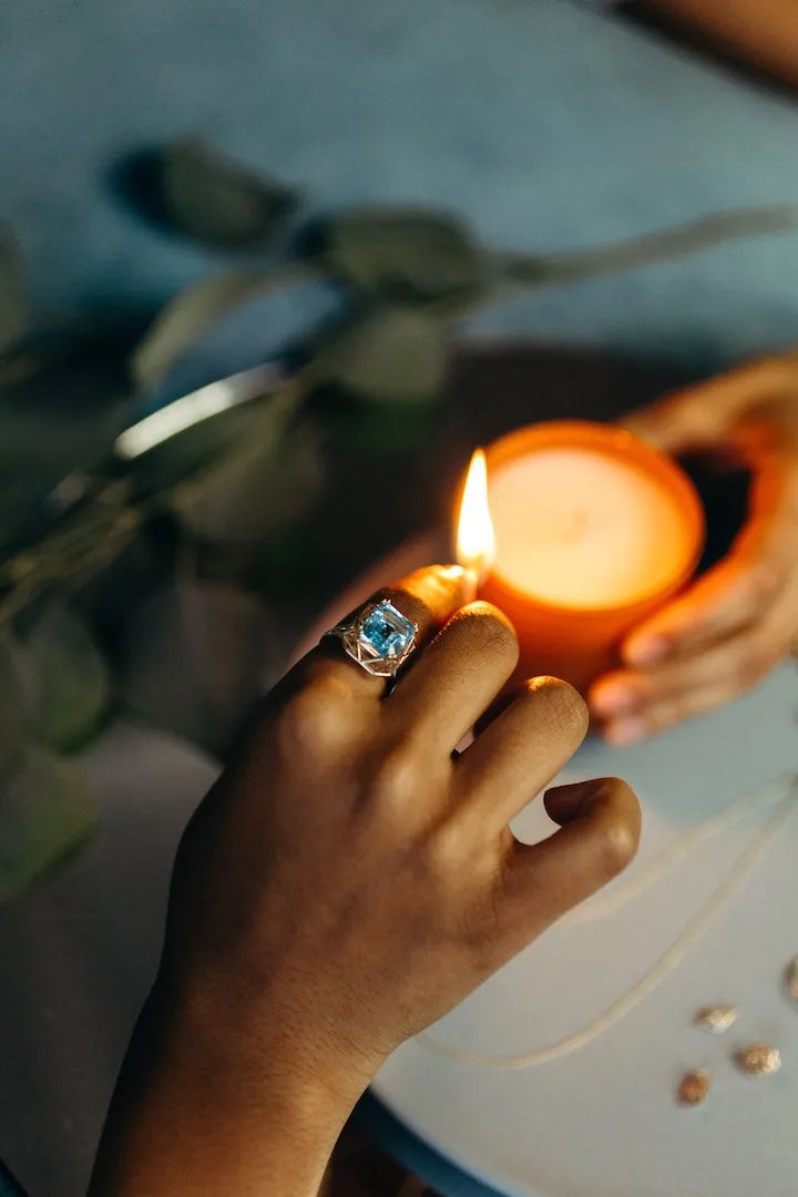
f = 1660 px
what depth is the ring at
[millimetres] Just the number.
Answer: 440
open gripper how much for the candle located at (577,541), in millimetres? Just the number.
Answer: 79
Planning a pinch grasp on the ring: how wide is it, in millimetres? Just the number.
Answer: 20
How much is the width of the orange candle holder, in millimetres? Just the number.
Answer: 79
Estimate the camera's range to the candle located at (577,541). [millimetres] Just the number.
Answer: 546
